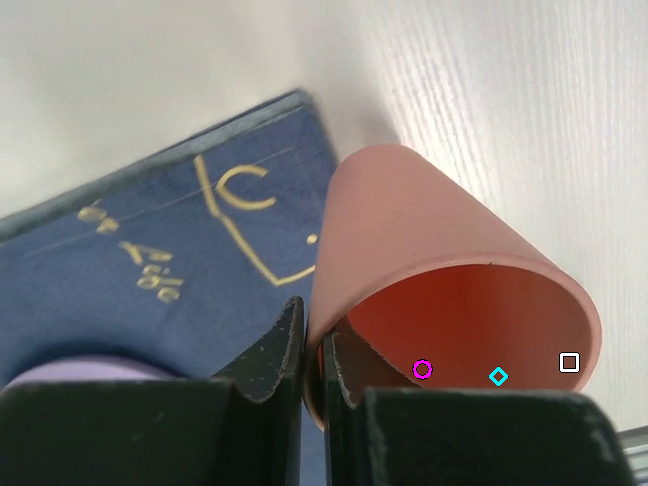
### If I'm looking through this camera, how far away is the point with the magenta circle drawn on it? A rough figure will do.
About 0.16 m.

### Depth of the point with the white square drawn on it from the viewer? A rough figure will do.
About 0.13 m.

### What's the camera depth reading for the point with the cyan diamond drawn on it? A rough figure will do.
About 0.15 m.

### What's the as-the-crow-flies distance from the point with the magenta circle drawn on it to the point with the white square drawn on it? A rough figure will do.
About 0.05 m.

